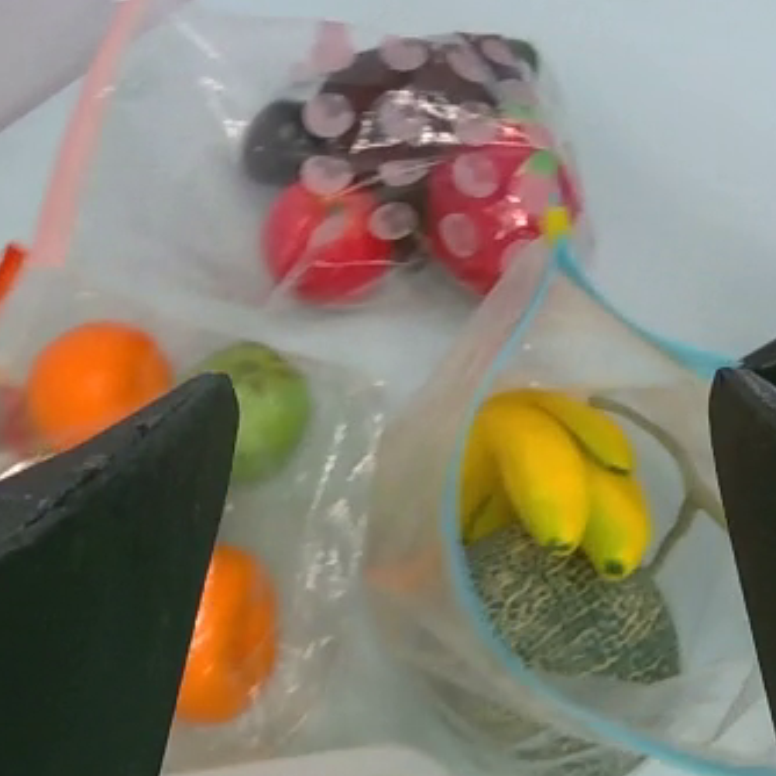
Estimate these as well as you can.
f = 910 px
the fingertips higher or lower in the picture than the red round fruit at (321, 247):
lower
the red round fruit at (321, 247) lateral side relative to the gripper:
left
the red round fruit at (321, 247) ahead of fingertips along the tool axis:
25.1 centimetres
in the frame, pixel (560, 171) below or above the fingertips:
above
